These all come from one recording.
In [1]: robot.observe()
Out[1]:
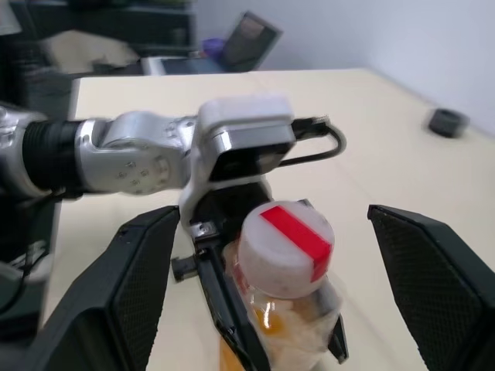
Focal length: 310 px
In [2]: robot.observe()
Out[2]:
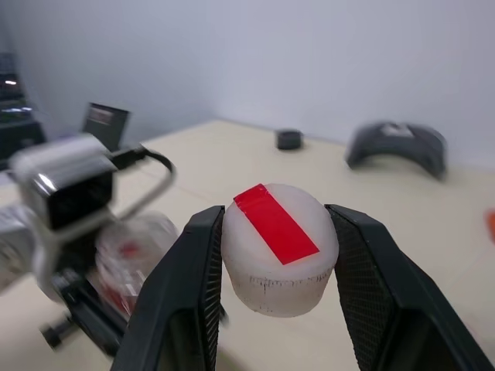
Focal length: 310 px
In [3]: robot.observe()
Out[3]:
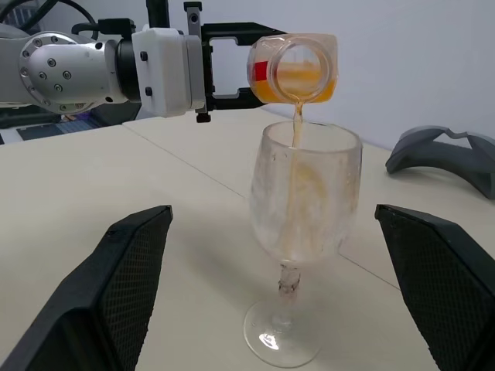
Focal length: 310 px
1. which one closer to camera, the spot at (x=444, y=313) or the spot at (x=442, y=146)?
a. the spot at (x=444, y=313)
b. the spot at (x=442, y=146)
a.
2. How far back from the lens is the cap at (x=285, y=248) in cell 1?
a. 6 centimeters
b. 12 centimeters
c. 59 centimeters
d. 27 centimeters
b.
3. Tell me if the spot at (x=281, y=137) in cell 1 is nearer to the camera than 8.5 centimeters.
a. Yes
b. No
b.
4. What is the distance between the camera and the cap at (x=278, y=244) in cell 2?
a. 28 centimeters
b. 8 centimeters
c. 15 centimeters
b.
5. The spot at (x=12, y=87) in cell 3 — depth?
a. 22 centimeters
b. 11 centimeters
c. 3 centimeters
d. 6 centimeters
a.
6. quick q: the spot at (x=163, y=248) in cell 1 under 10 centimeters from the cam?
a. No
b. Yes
b.
